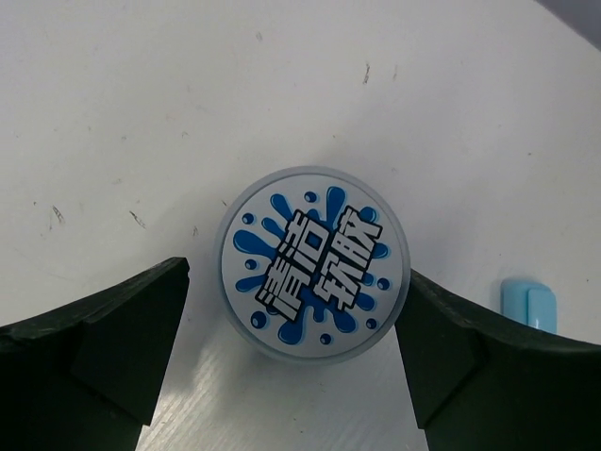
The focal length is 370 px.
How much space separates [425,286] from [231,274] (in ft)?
0.194

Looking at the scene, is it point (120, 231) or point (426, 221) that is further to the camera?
point (426, 221)

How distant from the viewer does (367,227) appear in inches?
4.68

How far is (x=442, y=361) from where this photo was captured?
0.092m

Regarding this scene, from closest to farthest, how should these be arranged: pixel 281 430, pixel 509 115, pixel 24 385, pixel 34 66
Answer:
pixel 24 385 < pixel 281 430 < pixel 34 66 < pixel 509 115

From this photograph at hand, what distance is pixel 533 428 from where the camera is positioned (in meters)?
0.060

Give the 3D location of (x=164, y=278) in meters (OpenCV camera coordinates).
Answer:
(-0.047, 0.018, 0.127)

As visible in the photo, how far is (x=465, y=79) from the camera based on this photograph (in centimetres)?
21.9

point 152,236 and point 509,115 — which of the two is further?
point 509,115

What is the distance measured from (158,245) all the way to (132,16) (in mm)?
128

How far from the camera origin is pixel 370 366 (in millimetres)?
178

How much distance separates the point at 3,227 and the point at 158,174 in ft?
0.242

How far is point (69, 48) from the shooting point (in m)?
0.192

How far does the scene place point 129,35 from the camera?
19.8cm

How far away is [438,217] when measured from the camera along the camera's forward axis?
0.651 ft

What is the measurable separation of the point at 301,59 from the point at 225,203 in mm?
93

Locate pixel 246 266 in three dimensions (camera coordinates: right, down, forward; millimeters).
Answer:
(-16, 12, 112)

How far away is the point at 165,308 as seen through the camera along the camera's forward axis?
129 millimetres

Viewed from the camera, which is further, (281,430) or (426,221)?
(426,221)

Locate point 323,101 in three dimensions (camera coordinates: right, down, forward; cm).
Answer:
(1.2, -6.8, 20.4)

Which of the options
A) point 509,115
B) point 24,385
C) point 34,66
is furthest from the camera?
point 509,115

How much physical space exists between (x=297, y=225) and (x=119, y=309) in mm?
55
